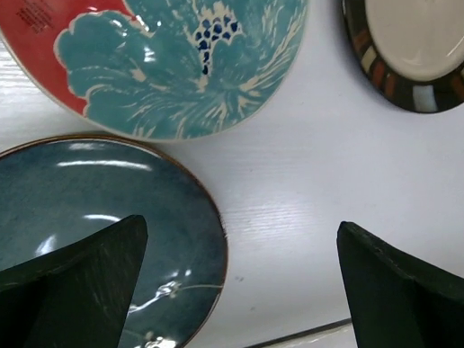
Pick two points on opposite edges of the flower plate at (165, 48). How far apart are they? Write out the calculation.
Real span ≈ 19.2 cm
Opposite edges: (12, 53), (296, 53)
Span in the image = 296 − 12 = 284 px
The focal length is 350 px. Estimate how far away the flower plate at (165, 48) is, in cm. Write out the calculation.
Depth = focal length × real span / span in the image = 350 × 19.2 / 284 = 23.7 cm
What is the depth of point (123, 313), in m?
0.13
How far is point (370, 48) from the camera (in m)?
0.31
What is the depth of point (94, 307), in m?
0.10
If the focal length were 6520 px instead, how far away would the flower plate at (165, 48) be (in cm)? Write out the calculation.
Depth = focal length × real span / span in the image = 6520 × 19.2 / 284 = 440.8 cm
